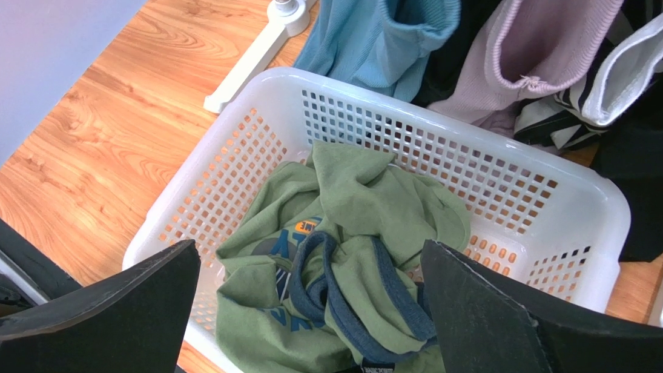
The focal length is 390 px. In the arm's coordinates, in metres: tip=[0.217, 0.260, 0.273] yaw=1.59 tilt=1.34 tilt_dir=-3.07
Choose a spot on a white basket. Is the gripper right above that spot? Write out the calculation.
White basket: at (550, 214)
Where the gripper would land: (359, 320)
Gap right in the picture ≈ 0.163 m
Gap up in the picture ≈ 0.085 m
Picture right, in the arm's axes = (cos(yaw), sin(yaw)) = (cos(1.59), sin(1.59)) = (-0.019, 1.000)
Picture up, in the arm's axes = (-sin(yaw), cos(yaw)) = (-1.000, -0.019)
Move = gap right × picture right + gap up × picture up = 0.163 × (-0.019, 1.000) + 0.085 × (-1.000, -0.019) = (-0.088, 0.161) m
New position = tip + move = (0.217, 0.260) + (-0.088, 0.161) = (0.129, 0.421) m
Distance to move = √((-0.088)² + 0.161²) = 0.183 m
Lined up (within 0.02 m)? 0.183 ≥ 0.02, so no
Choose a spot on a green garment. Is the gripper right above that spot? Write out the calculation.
Green garment: at (352, 197)
Where the gripper would land: (359, 320)
Gap right in the picture ≈ 0.003 m
Gap up in the picture ≈ 0.092 m
Picture right, in the arm's axes = (cos(yaw), sin(yaw)) = (cos(1.59), sin(1.59)) = (-0.019, 1.000)
Picture up, in the arm's axes = (-sin(yaw), cos(yaw)) = (-1.000, -0.019)
Move = gap right × picture right + gap up × picture up = 0.003 × (-0.019, 1.000) + 0.092 × (-1.000, -0.019) = (-0.092, 0.001) m
New position = tip + move = (0.217, 0.260) + (-0.092, 0.001) = (0.125, 0.261) m
Distance to move = √((-0.092)² + 0.001²) = 0.092 m
Lined up (within 0.02 m)? 0.092 ≥ 0.02, so no
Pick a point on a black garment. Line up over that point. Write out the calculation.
Black garment: at (650, 151)
Where the gripper would land: (359, 320)
Gap right in the picture ≈ 0.176 m
Gap up in the picture ≈ 0.071 m
Picture right, in the arm's axes = (cos(yaw), sin(yaw)) = (cos(1.59), sin(1.59)) = (-0.019, 1.000)
Picture up, in the arm's axes = (-sin(yaw), cos(yaw)) = (-1.000, -0.019)
Move = gap right × picture right + gap up × picture up = 0.176 × (-0.019, 1.000) + 0.071 × (-1.000, -0.019) = (-0.074, 0.175) m
New position = tip + move = (0.217, 0.260) + (-0.074, 0.175) = (0.143, 0.435) m
Distance to move = √((-0.074)² + 0.175²) = 0.190 m
Lined up before the move (within 0.02 m)? 0.190 ≥ 0.02, so no
